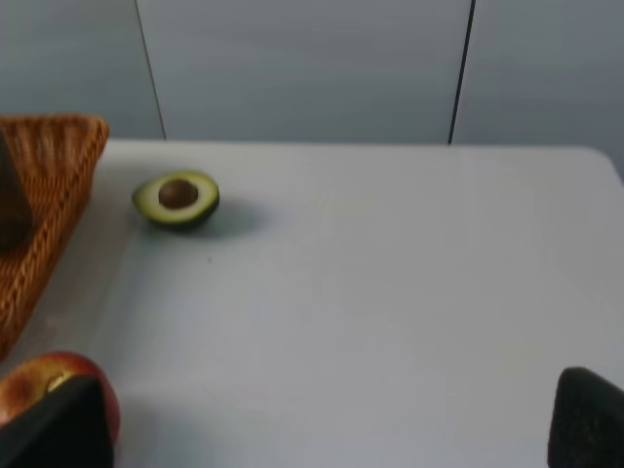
Operator: What's the along-axis gap between the gripper tips and the apple seen at [37, 382]? Reply in plain English.
Robot: 21.9 cm forward.
Operator: Camera view: the apple seen at [37, 382] left or right of the gripper? Reply in plain English.
Robot: Left!
